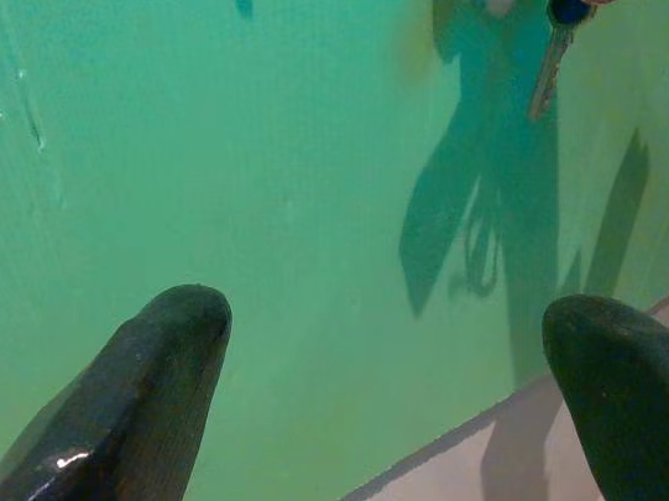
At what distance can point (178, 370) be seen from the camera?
0.073 metres

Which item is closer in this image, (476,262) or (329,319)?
(329,319)

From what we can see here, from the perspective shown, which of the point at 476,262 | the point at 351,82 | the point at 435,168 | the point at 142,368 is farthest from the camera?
the point at 476,262

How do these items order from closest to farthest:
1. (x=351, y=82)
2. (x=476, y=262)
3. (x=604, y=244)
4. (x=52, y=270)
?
1. (x=52, y=270)
2. (x=351, y=82)
3. (x=476, y=262)
4. (x=604, y=244)

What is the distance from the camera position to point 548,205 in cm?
25.6

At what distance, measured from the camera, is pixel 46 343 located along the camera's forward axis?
139 mm

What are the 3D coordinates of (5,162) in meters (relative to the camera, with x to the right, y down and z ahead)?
(-0.075, -0.020, 0.117)

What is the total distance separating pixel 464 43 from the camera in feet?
0.580

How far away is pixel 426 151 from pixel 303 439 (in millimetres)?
135

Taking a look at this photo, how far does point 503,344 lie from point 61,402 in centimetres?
27.8

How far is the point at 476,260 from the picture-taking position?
241mm

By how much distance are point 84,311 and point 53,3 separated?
7.7 centimetres

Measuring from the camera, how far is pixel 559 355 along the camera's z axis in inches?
3.63

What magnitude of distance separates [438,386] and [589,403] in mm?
200

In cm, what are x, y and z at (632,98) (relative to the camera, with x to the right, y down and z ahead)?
(15.6, -8.0, 26.0)

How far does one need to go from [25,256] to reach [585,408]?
0.130 metres

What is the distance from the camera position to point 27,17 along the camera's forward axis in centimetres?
10.9

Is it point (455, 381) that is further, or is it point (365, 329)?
point (455, 381)

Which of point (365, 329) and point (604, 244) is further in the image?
point (604, 244)

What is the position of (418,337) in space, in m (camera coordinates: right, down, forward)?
(0.041, 0.042, 0.241)

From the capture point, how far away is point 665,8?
0.240m

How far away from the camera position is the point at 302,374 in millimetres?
203

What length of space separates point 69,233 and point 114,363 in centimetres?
7.7
